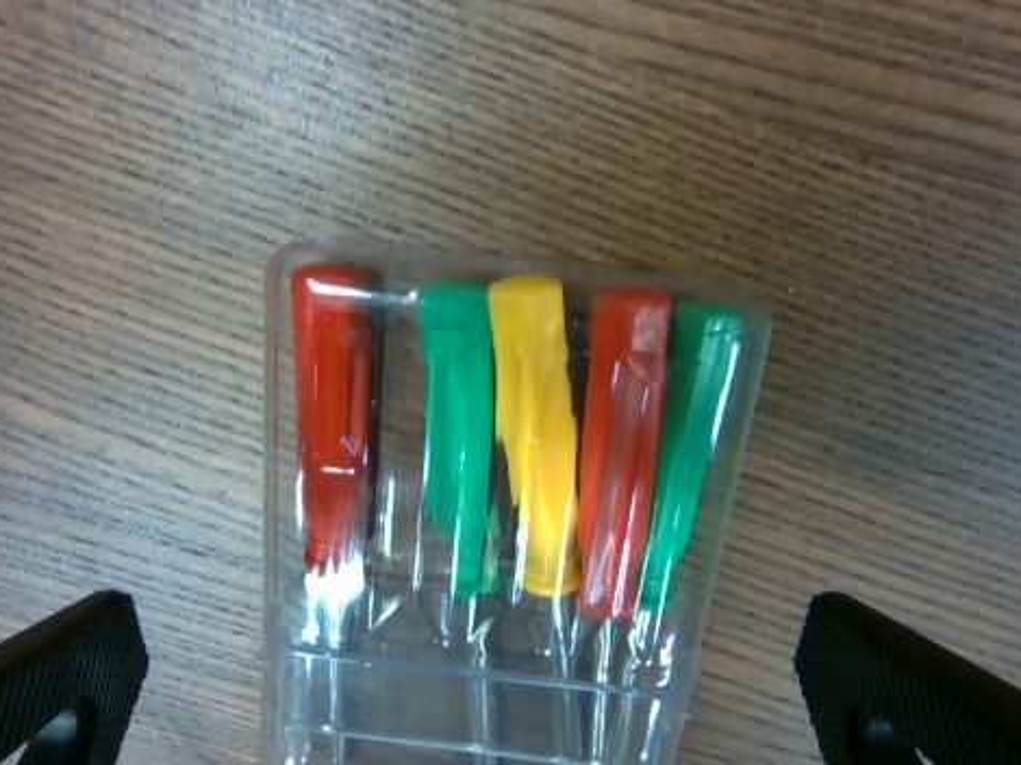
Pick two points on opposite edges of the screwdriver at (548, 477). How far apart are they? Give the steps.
Real size: about 1.0 cm
Edges: (509, 479), (574, 476)
Apparent size = sqrt((574 - 509)^2 + (479 - 476)^2) = 65 px
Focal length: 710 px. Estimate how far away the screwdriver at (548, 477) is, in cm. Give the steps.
Depth = focal length * real size / apparent size = 710 * 1.0 / 65 = 10.9 cm
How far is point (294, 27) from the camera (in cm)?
11.0
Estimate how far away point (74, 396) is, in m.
0.129
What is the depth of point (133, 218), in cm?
12.0
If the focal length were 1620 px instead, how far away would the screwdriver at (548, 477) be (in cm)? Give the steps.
Depth = focal length * real size / apparent size = 1620 * 1.0 / 65 = 24.9 cm
